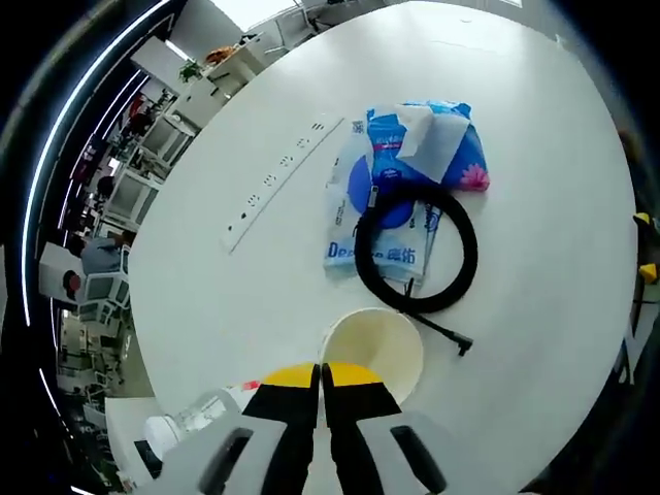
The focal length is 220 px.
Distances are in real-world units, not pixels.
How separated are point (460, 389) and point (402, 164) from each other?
232 mm

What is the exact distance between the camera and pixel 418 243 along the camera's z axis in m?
0.204

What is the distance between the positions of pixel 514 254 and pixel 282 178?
336mm

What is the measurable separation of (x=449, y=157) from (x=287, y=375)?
22.0 cm

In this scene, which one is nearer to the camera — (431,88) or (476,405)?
(476,405)

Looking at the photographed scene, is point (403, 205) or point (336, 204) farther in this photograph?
point (336, 204)

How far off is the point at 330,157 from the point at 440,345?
28.3cm

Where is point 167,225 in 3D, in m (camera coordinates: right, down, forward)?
(-0.459, -0.104, 0.498)

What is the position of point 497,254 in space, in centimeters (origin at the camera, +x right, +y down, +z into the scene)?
(17.6, -0.8, 17.6)

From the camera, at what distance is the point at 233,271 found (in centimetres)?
31.6

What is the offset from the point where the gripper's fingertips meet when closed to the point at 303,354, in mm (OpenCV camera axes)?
(-25, 56, 111)

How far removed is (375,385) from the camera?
81 millimetres

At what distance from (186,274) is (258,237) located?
0.209 m

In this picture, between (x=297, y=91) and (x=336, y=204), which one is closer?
(x=336, y=204)

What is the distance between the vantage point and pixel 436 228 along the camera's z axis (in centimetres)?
20.6

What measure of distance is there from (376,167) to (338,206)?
64 mm

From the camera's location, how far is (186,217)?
447mm

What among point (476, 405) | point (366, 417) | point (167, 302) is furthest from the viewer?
point (167, 302)

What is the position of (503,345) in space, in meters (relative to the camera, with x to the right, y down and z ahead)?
(0.174, 0.083, 0.151)

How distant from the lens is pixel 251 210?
0.336 meters

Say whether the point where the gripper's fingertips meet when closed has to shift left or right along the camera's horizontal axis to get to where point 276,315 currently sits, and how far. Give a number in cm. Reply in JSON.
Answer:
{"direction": "left", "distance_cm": 6.1}

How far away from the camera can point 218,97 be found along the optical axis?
214.1 cm

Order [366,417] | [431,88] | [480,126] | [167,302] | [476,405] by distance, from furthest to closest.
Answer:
1. [167,302]
2. [431,88]
3. [480,126]
4. [476,405]
5. [366,417]

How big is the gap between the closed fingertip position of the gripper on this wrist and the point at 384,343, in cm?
4.0

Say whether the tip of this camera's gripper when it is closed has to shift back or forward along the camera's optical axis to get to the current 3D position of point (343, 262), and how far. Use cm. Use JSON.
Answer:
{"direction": "forward", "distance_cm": 9.9}

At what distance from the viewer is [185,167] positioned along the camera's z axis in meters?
0.567

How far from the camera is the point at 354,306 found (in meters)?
0.226
